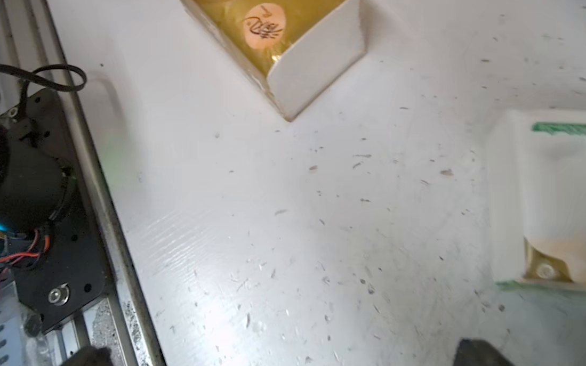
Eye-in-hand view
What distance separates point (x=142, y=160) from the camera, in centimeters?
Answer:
The camera is 29.7 cm from point (x=142, y=160).
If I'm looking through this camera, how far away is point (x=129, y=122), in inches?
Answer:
12.2 in, roughly.
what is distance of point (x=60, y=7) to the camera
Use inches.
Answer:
Roughly 14.4 in from the viewpoint.
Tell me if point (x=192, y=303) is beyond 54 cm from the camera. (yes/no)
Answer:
No.
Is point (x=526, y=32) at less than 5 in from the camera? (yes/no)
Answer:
No.
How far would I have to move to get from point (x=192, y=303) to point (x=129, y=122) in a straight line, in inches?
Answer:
About 6.3 in apart.
